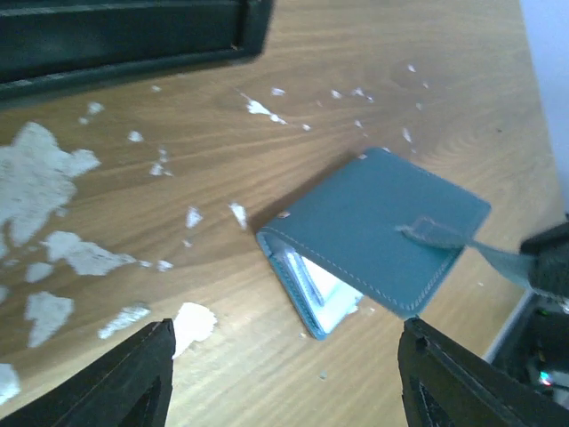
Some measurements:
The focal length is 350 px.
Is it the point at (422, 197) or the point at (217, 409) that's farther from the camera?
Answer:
the point at (422, 197)
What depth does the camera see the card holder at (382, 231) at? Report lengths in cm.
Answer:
16.7 centimetres
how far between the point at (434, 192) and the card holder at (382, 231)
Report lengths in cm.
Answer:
4.9 centimetres
